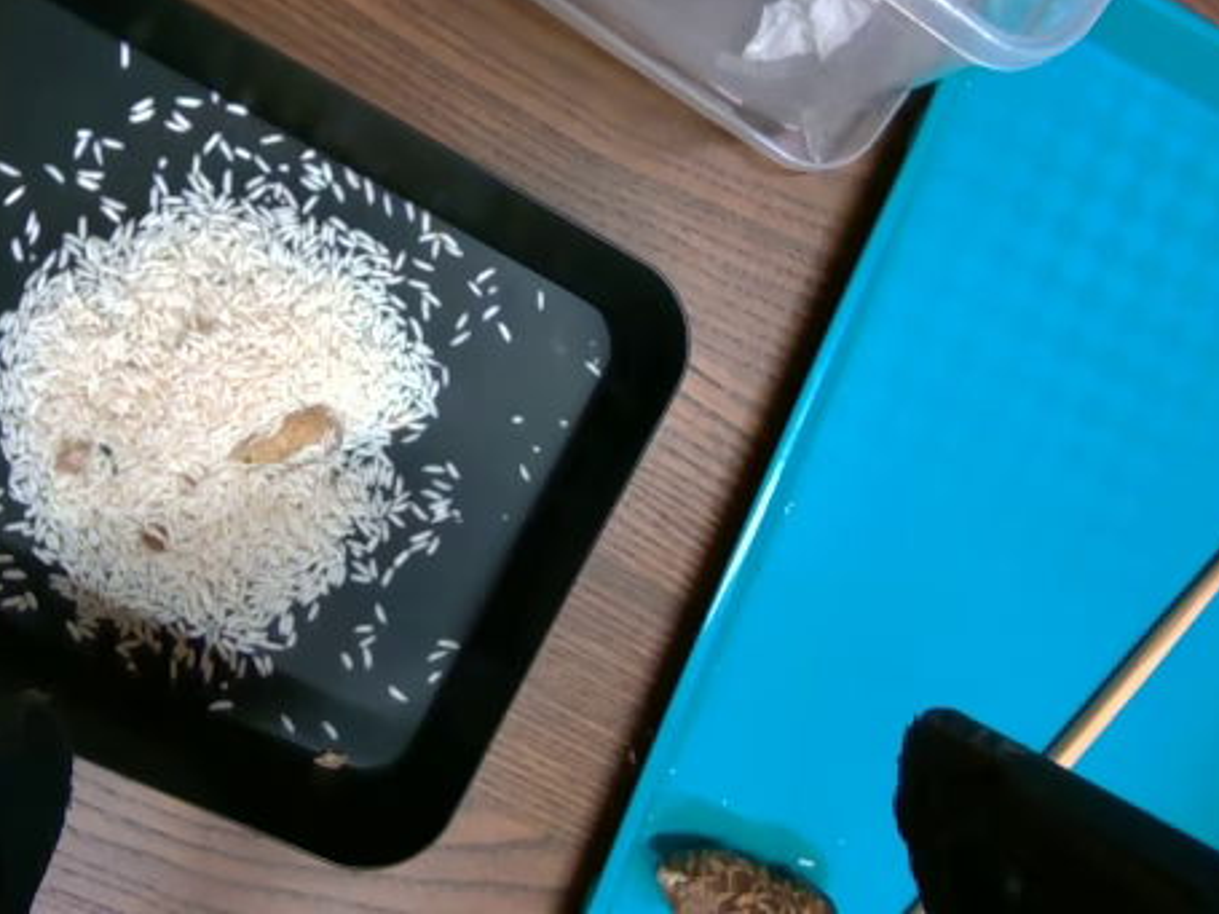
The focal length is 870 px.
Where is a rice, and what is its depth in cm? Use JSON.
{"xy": [221, 322], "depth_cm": 25.0}
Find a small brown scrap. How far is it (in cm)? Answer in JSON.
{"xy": [309, 427], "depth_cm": 25.4}
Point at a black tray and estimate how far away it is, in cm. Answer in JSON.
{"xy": [12, 44], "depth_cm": 24.3}
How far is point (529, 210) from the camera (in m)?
0.24
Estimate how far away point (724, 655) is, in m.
0.29
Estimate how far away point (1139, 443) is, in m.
0.30
